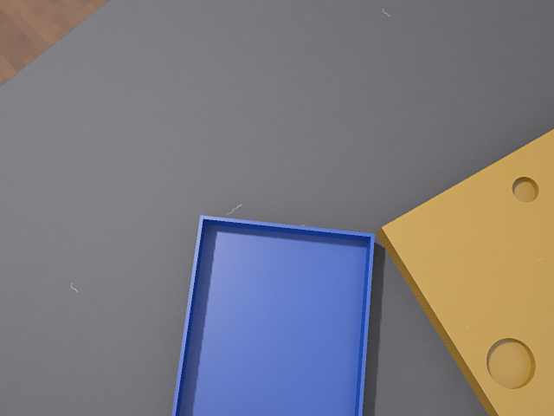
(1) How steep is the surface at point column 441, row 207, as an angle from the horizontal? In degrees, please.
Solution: 0
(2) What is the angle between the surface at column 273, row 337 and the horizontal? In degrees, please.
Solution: 0
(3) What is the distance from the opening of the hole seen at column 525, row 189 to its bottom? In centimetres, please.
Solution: 0.5
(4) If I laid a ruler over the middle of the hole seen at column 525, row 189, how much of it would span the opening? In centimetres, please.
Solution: 1.6
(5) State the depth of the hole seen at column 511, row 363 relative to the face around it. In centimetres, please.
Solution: 0.6
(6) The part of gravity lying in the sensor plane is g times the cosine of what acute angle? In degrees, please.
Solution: 76
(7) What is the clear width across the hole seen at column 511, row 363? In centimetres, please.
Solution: 2.7
